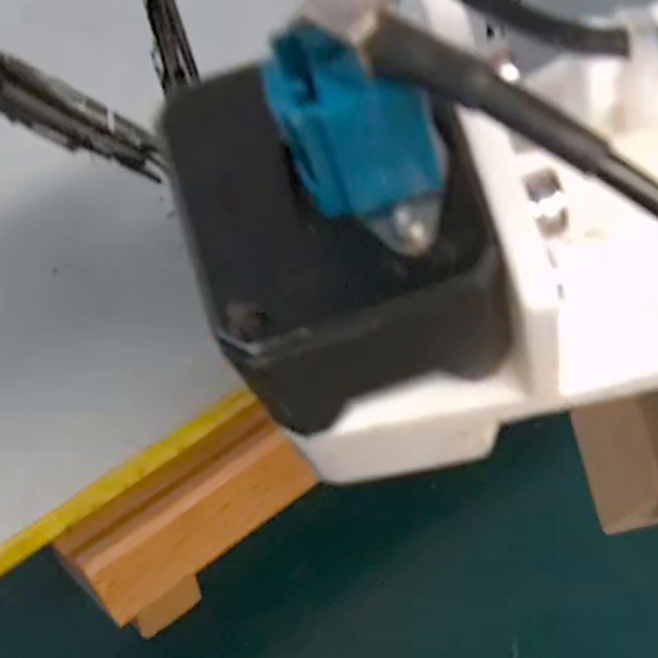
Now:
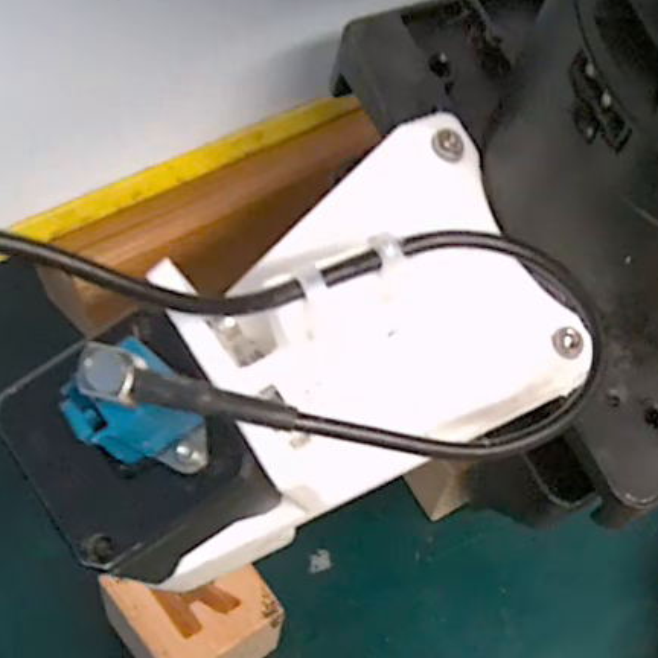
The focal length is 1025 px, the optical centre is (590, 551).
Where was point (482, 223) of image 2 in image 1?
moved
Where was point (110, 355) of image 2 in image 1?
moved
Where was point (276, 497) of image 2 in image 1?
moved
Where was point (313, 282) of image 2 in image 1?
moved
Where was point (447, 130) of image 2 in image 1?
moved
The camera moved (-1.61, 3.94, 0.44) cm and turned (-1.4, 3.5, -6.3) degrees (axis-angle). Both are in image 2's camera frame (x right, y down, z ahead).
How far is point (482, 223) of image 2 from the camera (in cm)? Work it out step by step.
Match in image 1: it moved, so can't triangulate
Estimated depth: about 18.3 cm
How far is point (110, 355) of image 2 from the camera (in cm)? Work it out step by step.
Match in image 1: it moved, so can't triangulate
Estimated depth: about 14.5 cm
